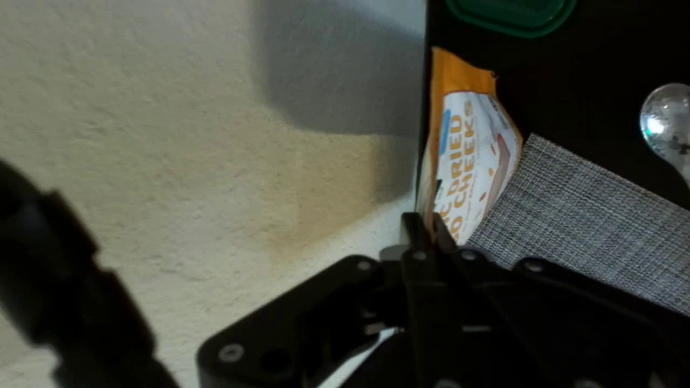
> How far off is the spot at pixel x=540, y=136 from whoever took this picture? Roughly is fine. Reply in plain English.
11in, roughly.
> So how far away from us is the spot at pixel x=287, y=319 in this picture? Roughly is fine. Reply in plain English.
4in.
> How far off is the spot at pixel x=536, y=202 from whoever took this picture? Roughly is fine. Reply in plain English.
Maybe 12in.
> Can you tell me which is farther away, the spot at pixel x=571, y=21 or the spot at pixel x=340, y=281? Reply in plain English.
Looks like the spot at pixel x=571, y=21.
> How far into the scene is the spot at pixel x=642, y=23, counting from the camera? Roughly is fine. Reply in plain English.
Maybe 9in.
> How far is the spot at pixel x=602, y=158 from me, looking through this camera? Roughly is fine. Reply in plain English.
That's 10in.
